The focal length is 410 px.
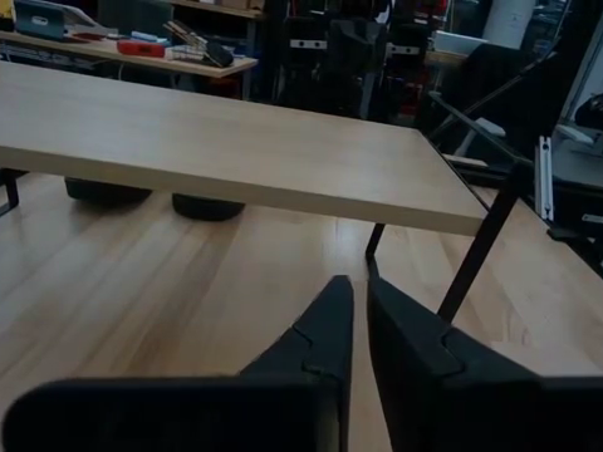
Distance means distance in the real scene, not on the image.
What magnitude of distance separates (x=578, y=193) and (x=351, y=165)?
0.653 m

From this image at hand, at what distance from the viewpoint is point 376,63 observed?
22.02 inches

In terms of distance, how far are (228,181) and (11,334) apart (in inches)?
8.41

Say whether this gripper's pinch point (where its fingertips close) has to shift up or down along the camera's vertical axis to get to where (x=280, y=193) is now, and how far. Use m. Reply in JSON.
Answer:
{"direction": "up", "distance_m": 0.038}

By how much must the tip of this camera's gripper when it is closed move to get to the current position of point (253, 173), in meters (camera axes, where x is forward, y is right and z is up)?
(0.136, -0.044, 0.051)

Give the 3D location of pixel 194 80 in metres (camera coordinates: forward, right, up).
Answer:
(2.216, -0.574, 0.780)

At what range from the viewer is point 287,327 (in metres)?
0.353

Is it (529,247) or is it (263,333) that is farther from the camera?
(529,247)

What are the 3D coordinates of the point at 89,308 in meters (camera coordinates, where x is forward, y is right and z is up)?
(0.338, -0.172, -0.067)

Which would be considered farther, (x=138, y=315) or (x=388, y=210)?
(x=138, y=315)

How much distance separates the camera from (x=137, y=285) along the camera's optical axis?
1.221 feet

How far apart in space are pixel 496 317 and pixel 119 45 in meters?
2.111

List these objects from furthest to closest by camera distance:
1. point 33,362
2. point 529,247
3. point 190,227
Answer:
point 529,247 > point 190,227 > point 33,362

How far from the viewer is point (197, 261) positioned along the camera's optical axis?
16.43 inches

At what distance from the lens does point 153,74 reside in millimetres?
2257

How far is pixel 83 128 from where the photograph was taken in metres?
0.269

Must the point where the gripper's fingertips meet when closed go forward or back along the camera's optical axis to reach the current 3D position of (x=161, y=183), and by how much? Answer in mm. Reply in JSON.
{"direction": "forward", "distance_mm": 119}

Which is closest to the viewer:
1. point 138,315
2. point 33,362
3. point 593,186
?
point 33,362

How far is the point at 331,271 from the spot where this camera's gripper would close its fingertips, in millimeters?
332

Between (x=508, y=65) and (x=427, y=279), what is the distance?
78.95 inches

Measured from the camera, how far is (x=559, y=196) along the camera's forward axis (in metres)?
0.730

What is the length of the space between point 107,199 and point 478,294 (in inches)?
17.55

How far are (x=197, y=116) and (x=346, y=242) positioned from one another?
237 mm

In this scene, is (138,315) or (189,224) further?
(189,224)

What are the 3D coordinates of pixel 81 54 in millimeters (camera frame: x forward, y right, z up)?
(1962, -1036, 808)

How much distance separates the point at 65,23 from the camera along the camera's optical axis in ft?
6.569

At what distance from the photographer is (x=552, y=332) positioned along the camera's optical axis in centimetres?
38.9
